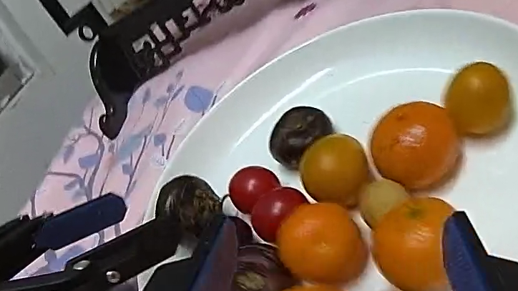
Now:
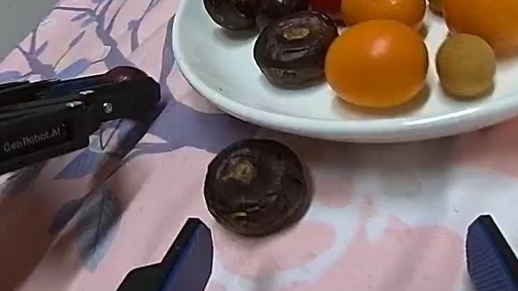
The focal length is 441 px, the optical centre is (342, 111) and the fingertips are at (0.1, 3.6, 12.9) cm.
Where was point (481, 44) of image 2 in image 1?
out of view
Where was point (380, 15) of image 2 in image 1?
[314, 274]
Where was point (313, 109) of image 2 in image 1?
out of view
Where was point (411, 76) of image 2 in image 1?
out of view
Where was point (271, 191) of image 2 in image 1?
out of view
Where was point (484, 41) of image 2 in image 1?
out of view
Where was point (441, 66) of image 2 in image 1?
out of view
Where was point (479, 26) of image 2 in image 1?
[407, 281]
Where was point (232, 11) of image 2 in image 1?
[185, 233]
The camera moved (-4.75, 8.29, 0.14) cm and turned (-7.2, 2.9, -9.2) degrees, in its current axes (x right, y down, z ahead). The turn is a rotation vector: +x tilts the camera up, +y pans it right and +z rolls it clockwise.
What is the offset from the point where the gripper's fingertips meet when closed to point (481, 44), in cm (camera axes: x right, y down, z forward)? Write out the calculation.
In image 1: out of view, so can't triangulate
Depth by eye ≈ 16.2 cm
Right of the camera ≈ 5.3 cm
Down from the camera ≈ -2.6 cm
Offset = (right, down, depth) − fingertips = (5.3, -2.6, 16.2) − (0.1, 3.6, 12.9) = (5.2, -6.2, 3.3) cm
If I closed now, would that point be between the fingertips? no
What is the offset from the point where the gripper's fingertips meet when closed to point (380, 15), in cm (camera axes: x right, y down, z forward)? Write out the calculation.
In image 1: (314, 274)
Lens distortion: small
Corrected for the turn = (314, 274) rotated by (7.2, -2.9, 9.2) degrees = (272, 206)
Parallax in y = 206 − 15 = 191 px
Pixels from centre = 206 − 111 = 95 px
Depth = (focal length × move down − pixels from centre × move ahead) / parallax = (441 × 8.29 − 95 × 0.14) / 191 = (3655.89 − 13.3) / 191 = 3642.59 / 191 = 19.1 cm
Right of the camera = (x − centre x) × depth / focal length = (380 − 342) × 19.1 / 441 = 1.6 cm
Down from the camera = (y − centre y) × depth / focal length = (15 − 111) × 19.1 / 441 = -4.2 cm
Offset = (right, down, depth) − fingertips = (1.6, -4.2, 19.1) − (0.1, 3.6, 12.9) = (1.5, -7.8, 6.2) cm
If I closed now, would that point be between the fingertips? no
